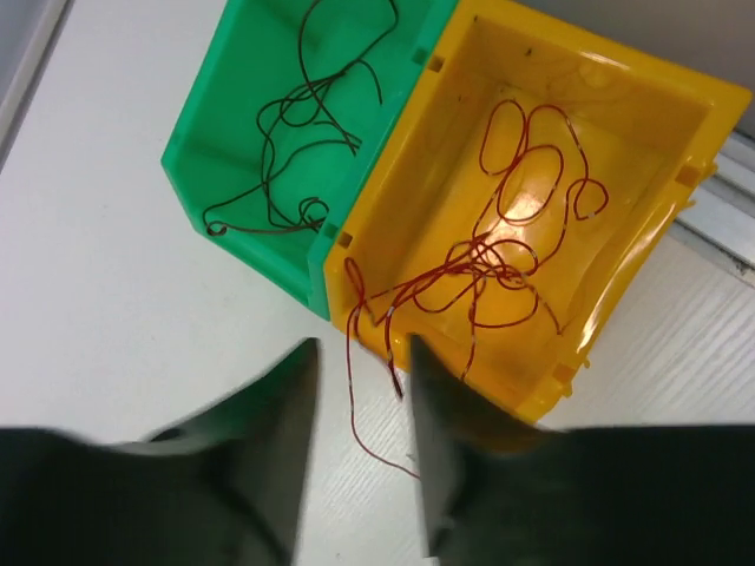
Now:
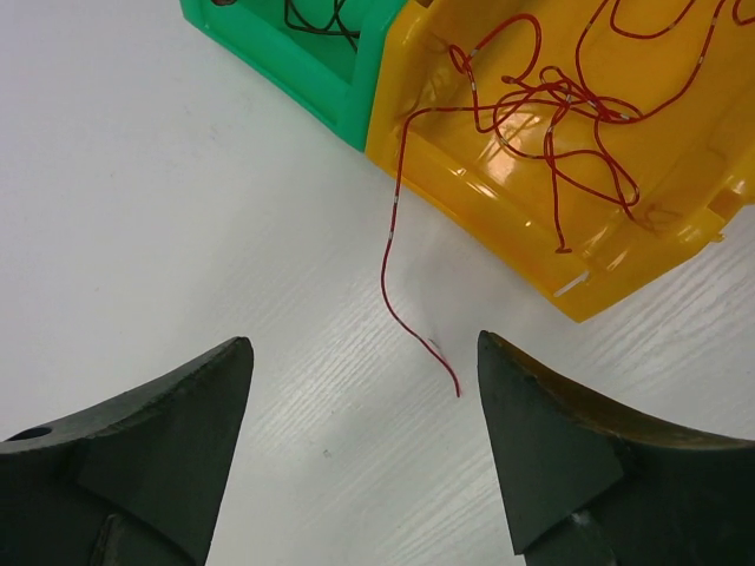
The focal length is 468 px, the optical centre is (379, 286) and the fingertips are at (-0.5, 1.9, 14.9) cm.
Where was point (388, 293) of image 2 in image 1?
[359, 433]
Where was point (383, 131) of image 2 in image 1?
[339, 313]
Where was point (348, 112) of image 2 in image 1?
[313, 302]
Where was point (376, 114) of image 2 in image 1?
[331, 305]
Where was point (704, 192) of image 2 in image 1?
[548, 364]
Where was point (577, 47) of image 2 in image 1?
[472, 235]
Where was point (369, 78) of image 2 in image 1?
[320, 287]
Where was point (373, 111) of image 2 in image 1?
[329, 303]
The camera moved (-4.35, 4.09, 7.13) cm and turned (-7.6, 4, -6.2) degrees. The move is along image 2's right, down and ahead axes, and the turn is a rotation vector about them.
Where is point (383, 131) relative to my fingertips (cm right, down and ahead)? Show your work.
In image 1: (339, 313)
Lens distortion: small
With the camera's turn undone = (339, 313) rotated by (7.6, -4, 6.2) degrees = (306, 245)
Shift in y = 245 - 131 = 114 px
Pixels from centre = 245 - 286 = -41 px
Depth = (focal length * move down - pixels from centre * move ahead) / shift = (468 * 4.09 - (-41) * 7.13) / 114 = (1914.12 - (-292.33)) / 114 = 2206.45 / 114 = 19.4 cm
Right of the camera = (x - centre x) * depth / focal length = (383 - 379) * 19.4 / 468 = 0.2 cm
Down from the camera = (y - centre y) * depth / focal length = (131 - 286) * 19.4 / 468 = -6.4 cm
From the fingertips = (right, down, depth) - fingertips = (0.2, -6.4, 19.4) - (-0.5, 1.9, 14.9) = (0.7, -8.3, 4.5) cm
Is that point where the fingertips would close? no
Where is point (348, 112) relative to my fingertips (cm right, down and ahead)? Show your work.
In image 1: (313, 302)
Lens distortion: small
With the camera's turn undone = (313, 302) rotated by (7.6, -4, 6.2) degrees = (281, 231)
Shift in y = 231 - 112 = 119 px
Pixels from centre = 231 - 286 = -55 px
Depth = (focal length * move down - pixels from centre * move ahead) / shift = (468 * 4.09 - (-55) * 7.13) / 119 = (1914.12 - (-392.15)) / 119 = 2306.27 / 119 = 19.4 cm
Right of the camera = (x - centre x) * depth / focal length = (348 - 379) * 19.4 / 468 = -1.3 cm
Down from the camera = (y - centre y) * depth / focal length = (112 - 286) * 19.4 / 468 = -7.2 cm
From the fingertips = (right, down, depth) - fingertips = (-1.3, -7.2, 19.4) - (-0.5, 1.9, 14.9) = (-0.8, -9.1, 4.5) cm
Is that point where the fingertips would close? no
